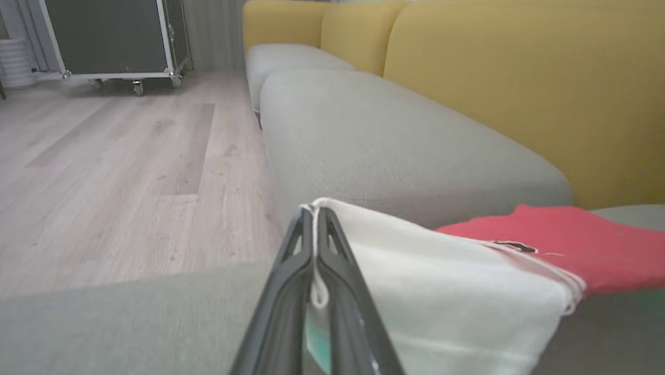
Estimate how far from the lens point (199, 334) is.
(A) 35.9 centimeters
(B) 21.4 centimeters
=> B
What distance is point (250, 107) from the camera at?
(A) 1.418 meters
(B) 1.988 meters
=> B
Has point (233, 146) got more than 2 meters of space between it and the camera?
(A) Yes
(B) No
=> B
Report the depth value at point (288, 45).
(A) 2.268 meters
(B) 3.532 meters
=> A
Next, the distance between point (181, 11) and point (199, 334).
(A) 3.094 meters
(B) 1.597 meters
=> A
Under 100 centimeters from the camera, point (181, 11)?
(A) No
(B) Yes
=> A
